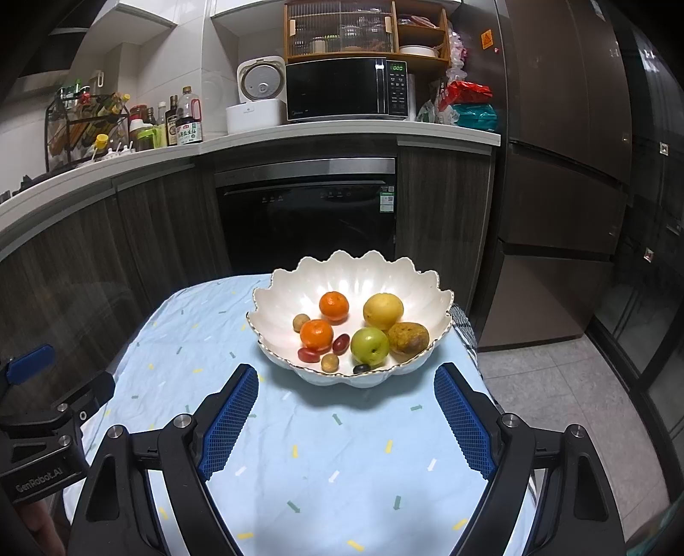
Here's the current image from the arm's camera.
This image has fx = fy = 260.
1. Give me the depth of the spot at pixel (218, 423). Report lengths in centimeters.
7.2 centimeters
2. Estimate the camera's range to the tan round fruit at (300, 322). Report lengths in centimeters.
38.1 centimeters
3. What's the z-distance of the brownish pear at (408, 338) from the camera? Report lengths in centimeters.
30.4 centimeters
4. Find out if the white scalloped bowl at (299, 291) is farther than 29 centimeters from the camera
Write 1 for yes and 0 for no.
1
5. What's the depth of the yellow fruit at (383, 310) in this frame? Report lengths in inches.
14.1 inches
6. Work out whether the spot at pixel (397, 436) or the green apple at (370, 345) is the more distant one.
the green apple at (370, 345)
